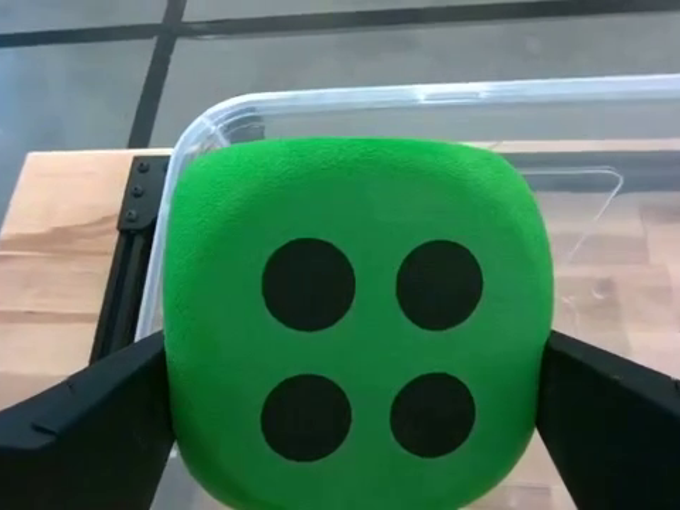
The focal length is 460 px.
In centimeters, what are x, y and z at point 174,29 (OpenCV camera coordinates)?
(-57.7, -78.8, 156.5)

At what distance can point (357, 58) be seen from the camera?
5.043 feet

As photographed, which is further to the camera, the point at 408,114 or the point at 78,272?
the point at 78,272

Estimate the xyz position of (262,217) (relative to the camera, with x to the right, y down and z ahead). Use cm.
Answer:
(-1.4, -0.7, 8.2)

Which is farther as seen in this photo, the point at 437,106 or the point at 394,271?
the point at 437,106

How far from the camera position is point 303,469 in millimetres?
87

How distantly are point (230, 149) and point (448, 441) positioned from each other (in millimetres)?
70

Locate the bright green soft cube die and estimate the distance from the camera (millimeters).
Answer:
(353, 360), 86 millimeters

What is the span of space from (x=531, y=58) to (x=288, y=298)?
166.1 cm

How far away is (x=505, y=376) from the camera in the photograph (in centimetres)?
8.9

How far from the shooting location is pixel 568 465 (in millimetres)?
88

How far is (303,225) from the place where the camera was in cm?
8.3

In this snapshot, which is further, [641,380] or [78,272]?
[78,272]

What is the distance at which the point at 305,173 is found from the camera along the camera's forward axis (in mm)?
82

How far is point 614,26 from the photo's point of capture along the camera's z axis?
151.5 cm

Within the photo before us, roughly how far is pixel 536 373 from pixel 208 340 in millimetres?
65

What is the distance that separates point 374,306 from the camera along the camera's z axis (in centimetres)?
8.5

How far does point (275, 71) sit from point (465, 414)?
158.0 cm
